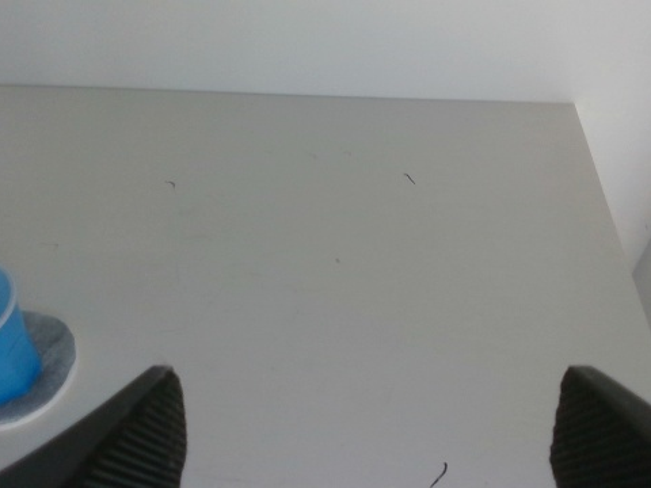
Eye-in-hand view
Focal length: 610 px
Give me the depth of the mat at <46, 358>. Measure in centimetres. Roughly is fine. It's roughly 43 cm from the lens.
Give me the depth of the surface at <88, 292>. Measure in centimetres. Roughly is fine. It's roughly 48 cm from the lens.
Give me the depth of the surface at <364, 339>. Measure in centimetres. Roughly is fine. It's roughly 44 cm from the lens.
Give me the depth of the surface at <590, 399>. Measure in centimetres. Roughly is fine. It's roughly 10 cm from the lens.
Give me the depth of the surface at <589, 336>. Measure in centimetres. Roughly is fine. It's roughly 44 cm from the lens.
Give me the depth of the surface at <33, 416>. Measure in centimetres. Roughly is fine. It's roughly 40 cm from the lens.
